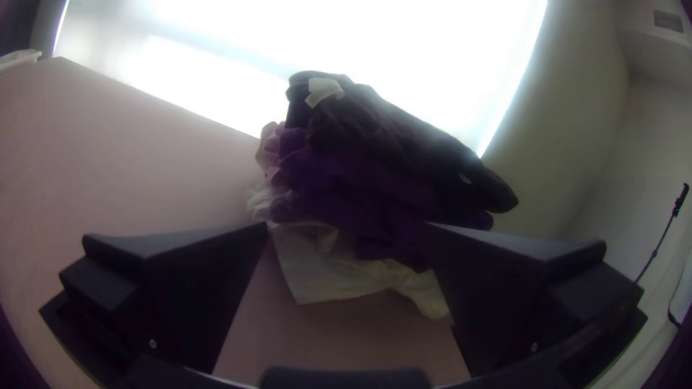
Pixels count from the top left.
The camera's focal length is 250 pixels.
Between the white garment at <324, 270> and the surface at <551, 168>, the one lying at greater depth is the surface at <551, 168>.
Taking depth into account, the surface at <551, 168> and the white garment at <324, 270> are 106.8cm apart.
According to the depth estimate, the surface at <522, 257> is 4.6cm from the camera.
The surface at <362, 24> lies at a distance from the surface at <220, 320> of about 66.1cm.
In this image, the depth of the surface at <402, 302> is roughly 27.1cm.
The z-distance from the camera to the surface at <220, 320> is 6.5cm.
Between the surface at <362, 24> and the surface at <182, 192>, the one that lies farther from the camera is the surface at <362, 24>.
